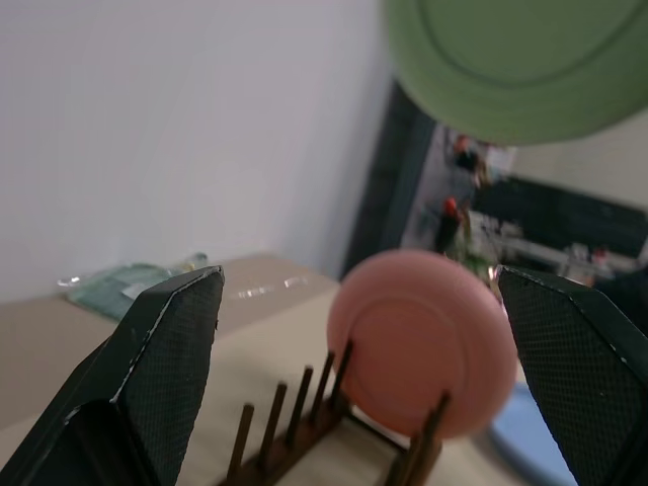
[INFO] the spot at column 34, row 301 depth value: 0.495 m
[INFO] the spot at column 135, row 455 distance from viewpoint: 0.062 m
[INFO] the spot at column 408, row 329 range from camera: 0.367 m
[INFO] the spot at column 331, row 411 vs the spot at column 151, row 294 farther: the spot at column 331, row 411
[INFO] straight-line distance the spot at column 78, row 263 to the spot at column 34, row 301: 0.068 m
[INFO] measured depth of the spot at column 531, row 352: 0.088 m
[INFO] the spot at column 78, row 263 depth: 0.535 m
